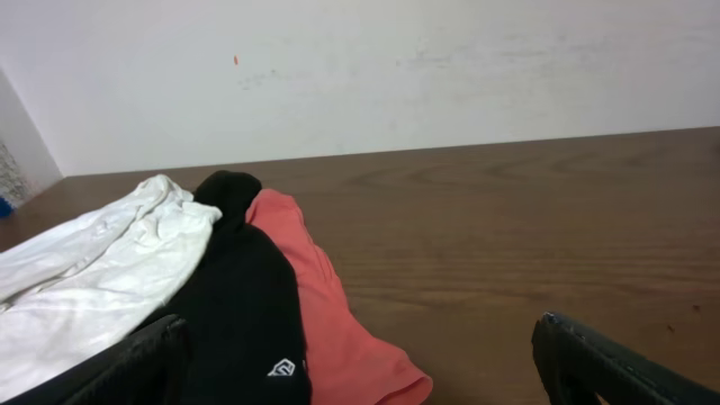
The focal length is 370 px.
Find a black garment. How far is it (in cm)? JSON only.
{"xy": [236, 302], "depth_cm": 31.6}
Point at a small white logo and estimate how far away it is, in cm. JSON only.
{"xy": [284, 369], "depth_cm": 25.6}
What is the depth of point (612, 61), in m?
0.55
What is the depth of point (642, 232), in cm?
38.2
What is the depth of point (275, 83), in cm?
56.9
